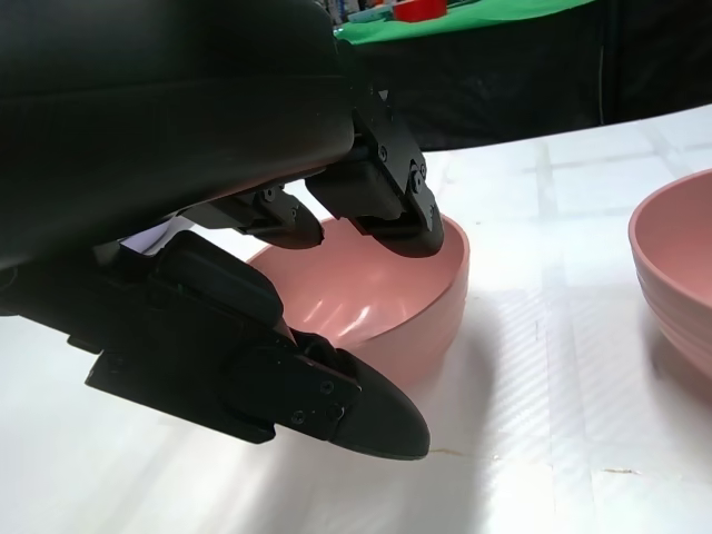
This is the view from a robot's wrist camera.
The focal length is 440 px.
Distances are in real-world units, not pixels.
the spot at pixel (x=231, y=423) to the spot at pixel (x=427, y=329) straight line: 8.2 centimeters
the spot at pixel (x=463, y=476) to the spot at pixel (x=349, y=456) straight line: 4.6 centimeters
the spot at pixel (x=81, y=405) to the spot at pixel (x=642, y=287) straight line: 28.8 centimeters
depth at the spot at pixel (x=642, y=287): 15.5 centimeters
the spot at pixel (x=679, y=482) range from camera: 13.9 centimeters
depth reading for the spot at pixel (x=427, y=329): 15.9 centimeters
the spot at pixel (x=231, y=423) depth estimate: 9.6 centimeters
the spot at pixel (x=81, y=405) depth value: 25.3 centimeters
